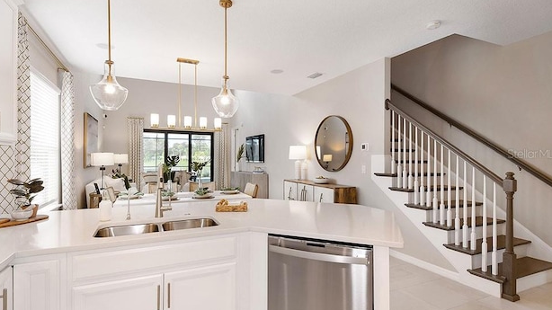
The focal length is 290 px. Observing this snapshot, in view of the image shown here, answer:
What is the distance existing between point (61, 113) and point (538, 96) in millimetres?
5981

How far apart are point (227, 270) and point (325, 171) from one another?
3.57 m

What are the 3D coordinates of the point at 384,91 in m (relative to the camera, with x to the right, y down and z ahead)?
(1.47, -0.87, 3.94)

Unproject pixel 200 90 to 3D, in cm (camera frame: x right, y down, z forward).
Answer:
(-256, -221, 985)

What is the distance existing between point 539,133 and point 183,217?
399 cm

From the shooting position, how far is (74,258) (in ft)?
4.89

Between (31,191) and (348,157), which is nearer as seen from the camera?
(31,191)

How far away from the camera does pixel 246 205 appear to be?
2450 millimetres

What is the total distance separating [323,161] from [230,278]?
352 cm

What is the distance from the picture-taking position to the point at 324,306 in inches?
67.7

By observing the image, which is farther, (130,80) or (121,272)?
(130,80)

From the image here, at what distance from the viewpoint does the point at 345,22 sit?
2.91m

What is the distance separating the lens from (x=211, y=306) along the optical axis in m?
1.79

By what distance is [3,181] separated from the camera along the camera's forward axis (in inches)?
88.2

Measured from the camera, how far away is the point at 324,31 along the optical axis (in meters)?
3.15

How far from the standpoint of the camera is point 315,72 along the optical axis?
4634 mm

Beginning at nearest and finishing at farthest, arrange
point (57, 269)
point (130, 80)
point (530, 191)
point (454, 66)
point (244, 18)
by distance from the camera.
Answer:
point (57, 269)
point (244, 18)
point (530, 191)
point (454, 66)
point (130, 80)

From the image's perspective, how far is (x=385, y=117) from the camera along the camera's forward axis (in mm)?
3930

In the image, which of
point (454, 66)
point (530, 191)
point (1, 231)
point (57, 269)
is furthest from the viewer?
point (454, 66)

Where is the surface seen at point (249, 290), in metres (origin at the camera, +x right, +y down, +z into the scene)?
(-0.17, 0.87, 1.86)

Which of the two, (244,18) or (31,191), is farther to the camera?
(244,18)

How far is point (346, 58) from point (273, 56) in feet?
3.32

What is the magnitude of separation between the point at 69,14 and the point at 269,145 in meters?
5.16
